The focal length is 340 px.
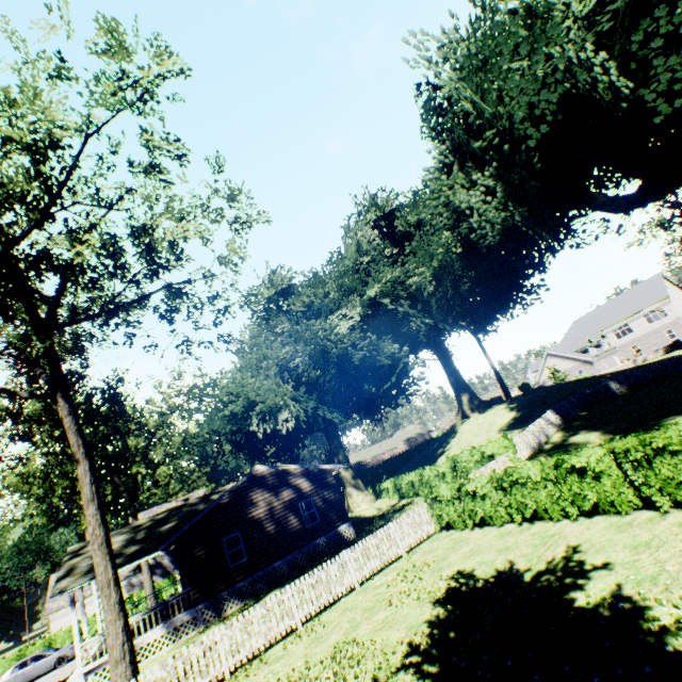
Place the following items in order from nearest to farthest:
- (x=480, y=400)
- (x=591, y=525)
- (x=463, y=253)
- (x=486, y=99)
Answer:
(x=591, y=525)
(x=486, y=99)
(x=463, y=253)
(x=480, y=400)

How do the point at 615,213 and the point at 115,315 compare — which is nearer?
the point at 115,315

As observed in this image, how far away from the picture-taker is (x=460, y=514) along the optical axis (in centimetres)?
1446

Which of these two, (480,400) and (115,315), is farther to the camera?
(480,400)

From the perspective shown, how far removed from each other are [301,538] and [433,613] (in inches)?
584

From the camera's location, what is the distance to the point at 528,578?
854 cm

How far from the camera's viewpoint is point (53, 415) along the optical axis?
45.8 ft

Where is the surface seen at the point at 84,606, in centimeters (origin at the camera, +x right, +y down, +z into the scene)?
(-1365, 1416, 1816)

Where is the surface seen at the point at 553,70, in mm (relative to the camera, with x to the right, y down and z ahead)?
(7827, -9946, 12555)

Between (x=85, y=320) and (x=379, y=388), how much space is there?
2418 centimetres

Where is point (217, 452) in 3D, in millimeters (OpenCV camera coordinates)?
(-14246, 12889, 39469)

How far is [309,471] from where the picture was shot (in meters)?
24.1

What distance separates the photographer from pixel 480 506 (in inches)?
530

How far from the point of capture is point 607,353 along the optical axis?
190ft

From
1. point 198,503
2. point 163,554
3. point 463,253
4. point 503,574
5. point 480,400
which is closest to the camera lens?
point 503,574

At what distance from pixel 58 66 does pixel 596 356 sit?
67428mm

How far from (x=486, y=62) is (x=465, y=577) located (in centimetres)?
1585

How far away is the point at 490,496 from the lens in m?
13.1

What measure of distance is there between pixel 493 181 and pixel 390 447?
56.9 metres

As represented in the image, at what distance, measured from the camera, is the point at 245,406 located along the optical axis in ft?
103

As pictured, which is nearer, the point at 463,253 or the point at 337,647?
the point at 337,647

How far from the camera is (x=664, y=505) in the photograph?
8516 mm

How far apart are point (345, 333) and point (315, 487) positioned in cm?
1195
